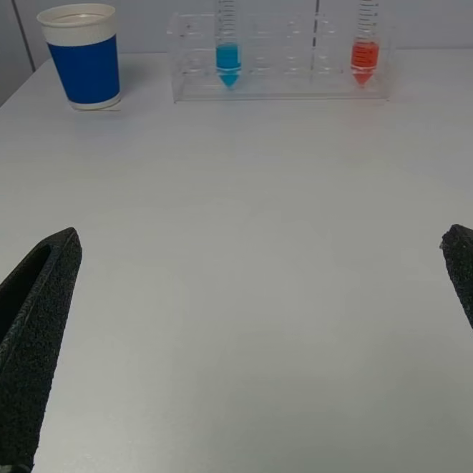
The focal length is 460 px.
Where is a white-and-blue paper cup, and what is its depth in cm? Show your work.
Position in the image: (78, 26)
Endpoints: (53, 59), (117, 54)
Span in pixels = √((117 - 53)² + (59 - 54)²) = 64 px
Real span ≈ 6.4 cm
Depth = focal length · real span / span in pixels = 460 · 6.4 / 64 = 46.0 cm
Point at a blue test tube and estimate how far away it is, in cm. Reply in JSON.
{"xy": [233, 56], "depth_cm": 49.6}
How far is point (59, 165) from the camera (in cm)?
41.7
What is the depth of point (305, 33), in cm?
60.1
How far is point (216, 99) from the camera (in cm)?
51.7
